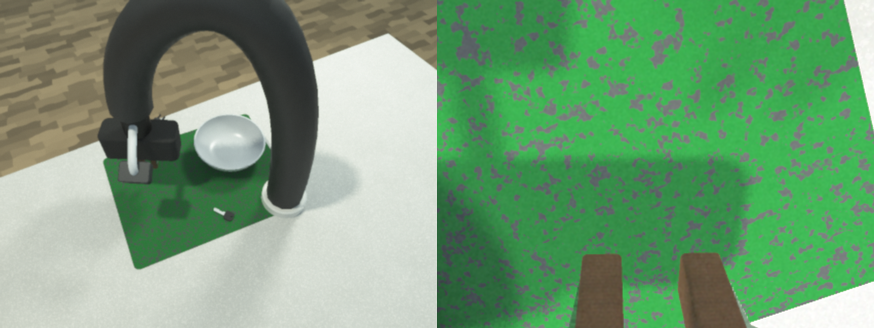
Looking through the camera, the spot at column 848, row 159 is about 15.9 centimeters away.
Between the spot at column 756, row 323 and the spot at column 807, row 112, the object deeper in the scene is the spot at column 756, row 323.
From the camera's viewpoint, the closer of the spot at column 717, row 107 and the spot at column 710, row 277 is the spot at column 710, row 277.
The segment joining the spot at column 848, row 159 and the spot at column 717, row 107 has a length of 5.7 centimeters.
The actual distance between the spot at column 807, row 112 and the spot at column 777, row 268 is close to 7.4 centimeters.
